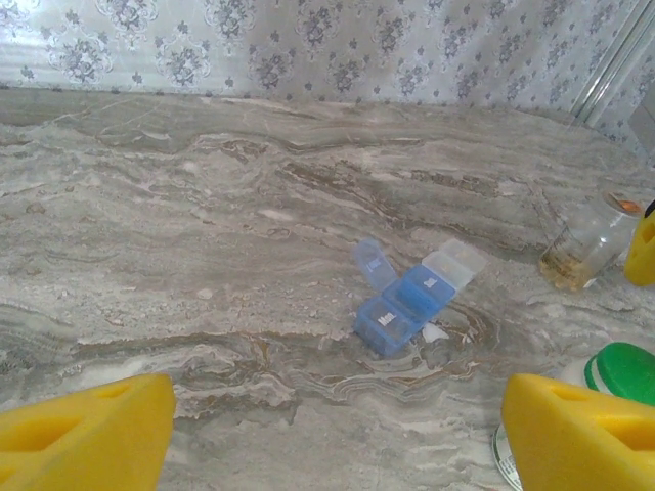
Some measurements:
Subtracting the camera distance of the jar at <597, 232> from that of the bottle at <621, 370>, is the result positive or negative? negative
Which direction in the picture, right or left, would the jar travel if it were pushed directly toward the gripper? left
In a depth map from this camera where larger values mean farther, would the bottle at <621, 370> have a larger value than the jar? no
